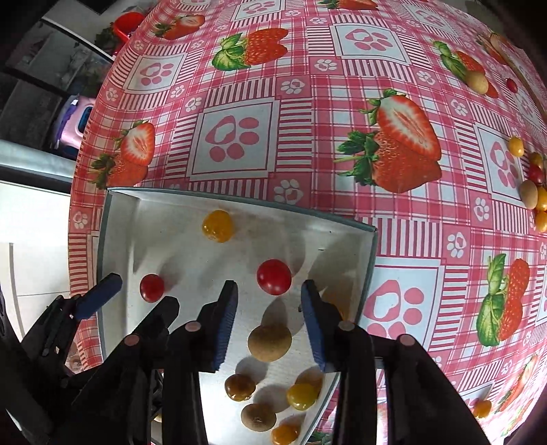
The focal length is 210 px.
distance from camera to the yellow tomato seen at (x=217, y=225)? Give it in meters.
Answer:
The camera is separated from the yellow tomato seen at (x=217, y=225) by 0.132 meters.
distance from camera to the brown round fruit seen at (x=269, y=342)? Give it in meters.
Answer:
The camera is separated from the brown round fruit seen at (x=269, y=342) by 0.113 meters.
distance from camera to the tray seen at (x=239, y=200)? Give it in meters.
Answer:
The camera is separated from the tray seen at (x=239, y=200) by 0.113 meters.
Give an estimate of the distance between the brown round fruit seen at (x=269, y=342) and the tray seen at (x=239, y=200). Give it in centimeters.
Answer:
The 3D distance between the brown round fruit seen at (x=269, y=342) and the tray seen at (x=239, y=200) comes to 8.4 centimeters.
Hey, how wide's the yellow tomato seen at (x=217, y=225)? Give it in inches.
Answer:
The width across the yellow tomato seen at (x=217, y=225) works out to 0.8 inches.
